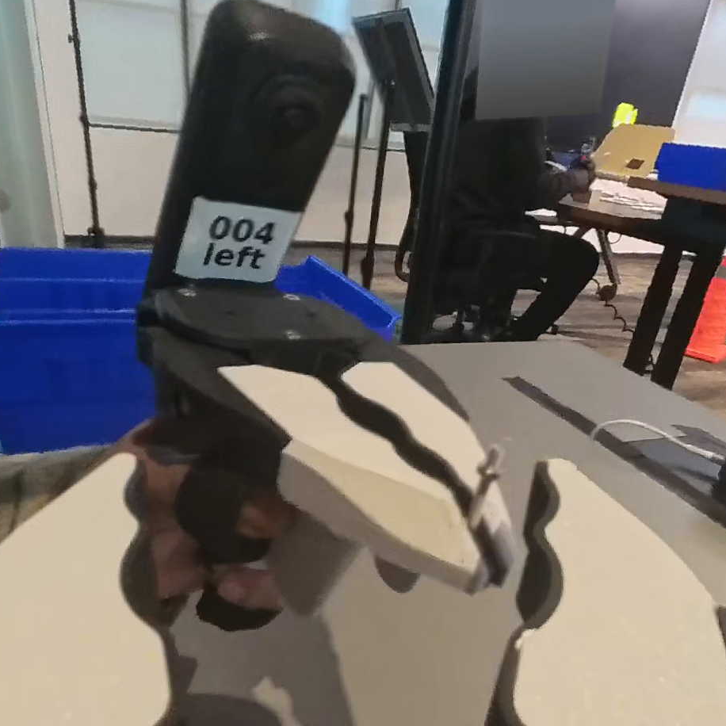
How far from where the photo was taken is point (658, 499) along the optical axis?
1.554 ft

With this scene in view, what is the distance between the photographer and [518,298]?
4242 mm

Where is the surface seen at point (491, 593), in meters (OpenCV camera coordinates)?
(0.074, 0.135, 0.346)

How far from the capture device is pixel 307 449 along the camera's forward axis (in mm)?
151

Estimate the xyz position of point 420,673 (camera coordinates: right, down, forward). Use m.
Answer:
(0.028, 0.151, 0.281)

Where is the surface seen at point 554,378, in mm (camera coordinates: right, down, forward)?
(210, 29, 717)

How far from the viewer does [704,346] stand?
373.6cm

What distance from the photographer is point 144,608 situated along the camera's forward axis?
0.293 ft

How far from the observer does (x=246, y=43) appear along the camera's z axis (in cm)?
19.3

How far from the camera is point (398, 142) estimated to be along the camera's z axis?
17.351 feet

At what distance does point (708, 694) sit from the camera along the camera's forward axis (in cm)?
6.9

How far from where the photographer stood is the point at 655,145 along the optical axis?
9.349ft
